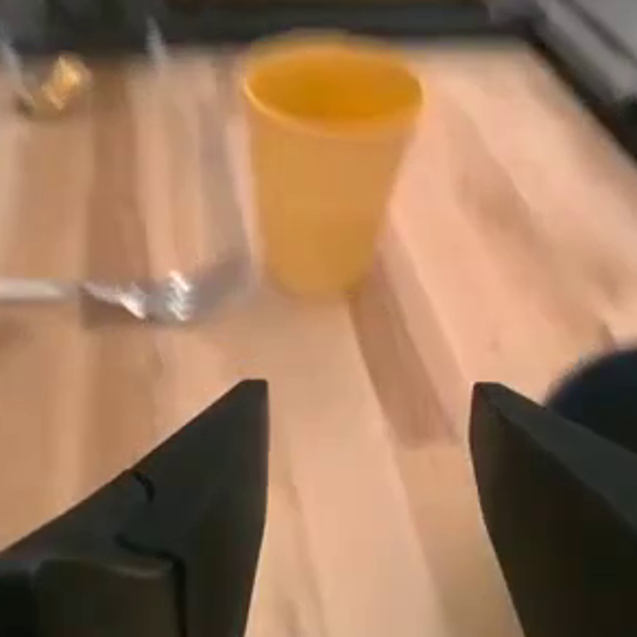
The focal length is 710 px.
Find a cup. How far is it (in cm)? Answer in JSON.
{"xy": [334, 97], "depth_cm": 33.8}
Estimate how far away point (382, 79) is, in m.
0.328
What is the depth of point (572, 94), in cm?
54.0
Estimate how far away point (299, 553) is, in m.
0.265
